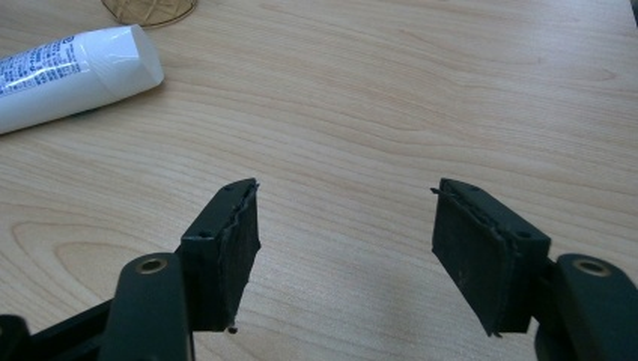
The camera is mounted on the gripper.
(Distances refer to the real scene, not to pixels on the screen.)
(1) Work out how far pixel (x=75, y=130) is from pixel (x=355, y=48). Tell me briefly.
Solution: About 0.184m.
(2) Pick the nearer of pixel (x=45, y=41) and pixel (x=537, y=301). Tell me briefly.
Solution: It's pixel (x=537, y=301).
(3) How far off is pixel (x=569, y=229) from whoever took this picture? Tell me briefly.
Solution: About 0.148m from the camera.
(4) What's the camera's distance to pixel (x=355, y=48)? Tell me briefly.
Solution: Roughly 0.229m from the viewpoint.
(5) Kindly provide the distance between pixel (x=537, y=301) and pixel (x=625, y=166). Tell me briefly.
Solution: Somewhere around 0.153m.
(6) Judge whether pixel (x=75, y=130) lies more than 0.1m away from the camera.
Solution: yes
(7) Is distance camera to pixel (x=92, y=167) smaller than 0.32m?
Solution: yes
